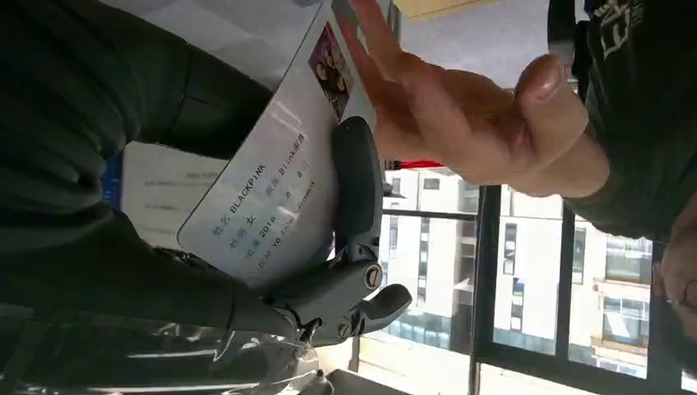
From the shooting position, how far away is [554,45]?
32.64 inches

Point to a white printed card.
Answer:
[271,181]
